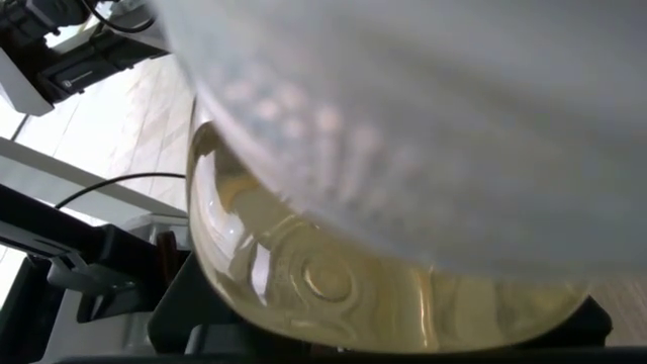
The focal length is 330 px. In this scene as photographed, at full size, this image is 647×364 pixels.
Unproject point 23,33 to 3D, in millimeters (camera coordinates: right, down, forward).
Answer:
(-439, -211, 482)

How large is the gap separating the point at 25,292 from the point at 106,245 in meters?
0.230

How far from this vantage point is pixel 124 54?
1.680 feet

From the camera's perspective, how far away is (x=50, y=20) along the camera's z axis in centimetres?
47.4

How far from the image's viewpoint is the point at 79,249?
0.284 metres

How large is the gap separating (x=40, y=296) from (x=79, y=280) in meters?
0.175

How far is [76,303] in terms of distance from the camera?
0.392m

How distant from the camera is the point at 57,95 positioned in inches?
21.23

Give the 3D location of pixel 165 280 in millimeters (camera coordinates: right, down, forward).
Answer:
(-163, 107, 340)

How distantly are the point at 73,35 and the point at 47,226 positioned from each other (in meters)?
0.382

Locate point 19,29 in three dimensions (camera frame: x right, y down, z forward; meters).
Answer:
(-0.440, -0.214, 0.477)

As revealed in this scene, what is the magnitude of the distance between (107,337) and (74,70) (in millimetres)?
418

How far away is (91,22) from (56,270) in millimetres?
381

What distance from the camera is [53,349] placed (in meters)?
0.375

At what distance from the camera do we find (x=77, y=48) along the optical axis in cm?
50.6

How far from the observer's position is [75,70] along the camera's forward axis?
521mm

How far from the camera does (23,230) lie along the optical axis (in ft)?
0.825
